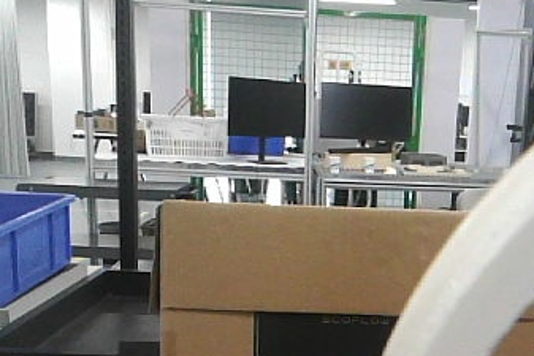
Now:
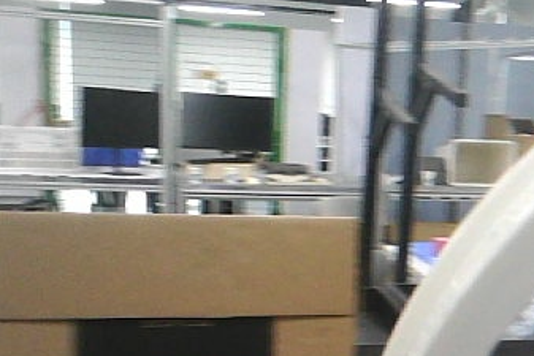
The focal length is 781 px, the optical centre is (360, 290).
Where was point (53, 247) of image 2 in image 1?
[237, 239]
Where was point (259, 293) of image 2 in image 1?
hidden
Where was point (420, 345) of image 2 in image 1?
moved
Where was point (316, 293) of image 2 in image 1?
hidden
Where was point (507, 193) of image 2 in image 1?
on the gripper
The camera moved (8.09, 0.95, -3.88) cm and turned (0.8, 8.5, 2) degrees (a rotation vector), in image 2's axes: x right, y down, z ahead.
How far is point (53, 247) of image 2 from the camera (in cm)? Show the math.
Same point in image 1: (237, 239)
Lens distortion: small
Corrected for the turn = (237, 239) rotated by (-0.8, -8.5, -2) degrees = (113, 255)
Shift in x = 113 − 53 = 60 px
Pixels from centre = 113 − 360 = -247 px
Depth = (focal length × move right − pixels from centre × move ahead) ÷ shift = (781 × 8.09 − (-247) × (-3.88)) ÷ 60 = (6318.29 − 958.36) ÷ 60 = 5359.93 ÷ 60 = 89.3 cm
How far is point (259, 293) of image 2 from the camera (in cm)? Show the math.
Same point in image 1: hidden, so can't triangulate
Depth ≈ 97.3 cm
